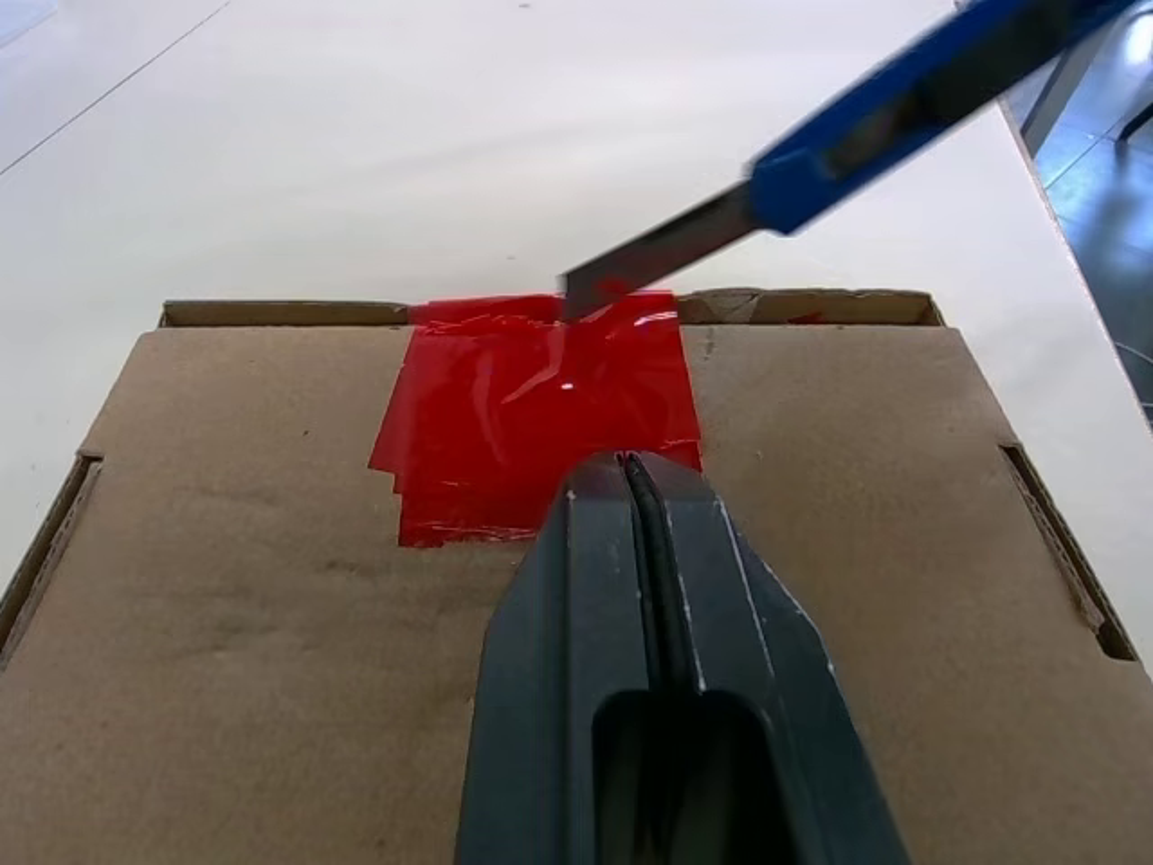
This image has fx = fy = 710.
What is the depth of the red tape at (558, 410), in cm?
11.2
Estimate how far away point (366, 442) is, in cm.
10.9
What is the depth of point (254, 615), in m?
0.09
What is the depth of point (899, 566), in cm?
9.7
